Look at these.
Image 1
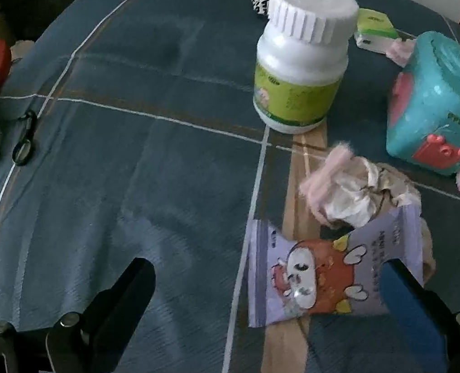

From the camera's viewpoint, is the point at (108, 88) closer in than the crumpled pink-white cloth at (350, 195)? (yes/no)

no

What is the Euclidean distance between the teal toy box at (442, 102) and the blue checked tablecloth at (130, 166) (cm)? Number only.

20.4

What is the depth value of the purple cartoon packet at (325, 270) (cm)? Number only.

12.5

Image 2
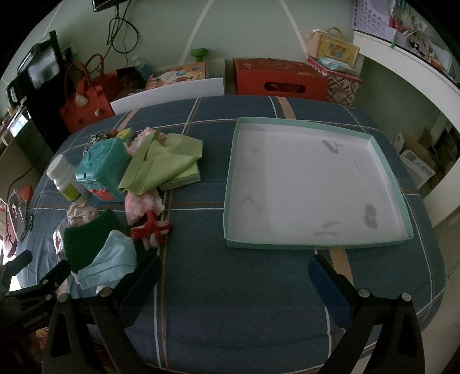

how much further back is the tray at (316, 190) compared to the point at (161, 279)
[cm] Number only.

5.4

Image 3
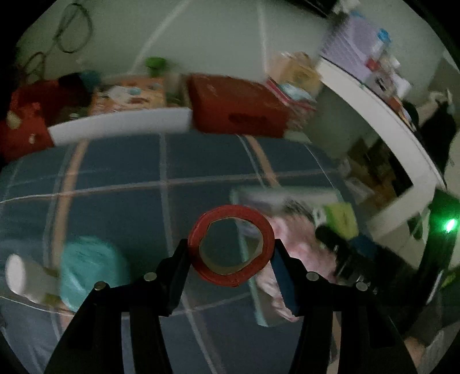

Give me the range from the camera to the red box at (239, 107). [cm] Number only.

49.3

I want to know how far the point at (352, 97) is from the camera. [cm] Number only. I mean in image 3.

48.4

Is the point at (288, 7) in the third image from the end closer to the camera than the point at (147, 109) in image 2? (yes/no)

yes

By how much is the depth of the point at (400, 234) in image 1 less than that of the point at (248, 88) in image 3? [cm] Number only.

45.8

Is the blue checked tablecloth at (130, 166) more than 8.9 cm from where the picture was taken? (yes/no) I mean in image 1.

yes

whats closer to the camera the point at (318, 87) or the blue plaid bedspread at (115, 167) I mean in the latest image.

blue plaid bedspread at (115, 167)

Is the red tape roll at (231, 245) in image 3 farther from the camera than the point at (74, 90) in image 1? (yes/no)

yes

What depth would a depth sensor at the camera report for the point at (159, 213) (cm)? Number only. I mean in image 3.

27.1

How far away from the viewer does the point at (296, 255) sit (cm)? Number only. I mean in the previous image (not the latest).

19.9

